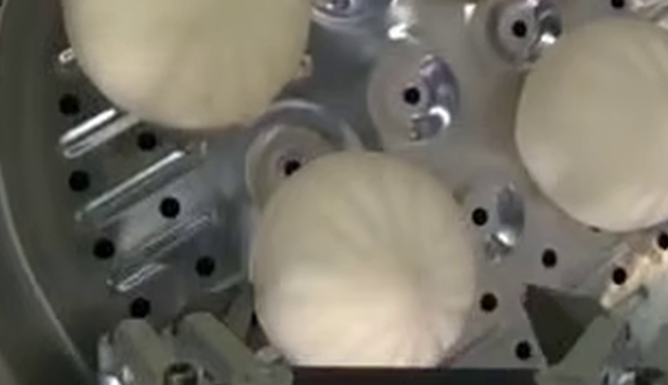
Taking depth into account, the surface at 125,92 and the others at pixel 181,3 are 31mm apart.
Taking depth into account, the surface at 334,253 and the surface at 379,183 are 28mm apart.
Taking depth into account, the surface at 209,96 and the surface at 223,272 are 69mm apart.
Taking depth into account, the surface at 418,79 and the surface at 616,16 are 83mm apart.
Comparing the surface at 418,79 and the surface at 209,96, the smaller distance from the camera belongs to the surface at 209,96.
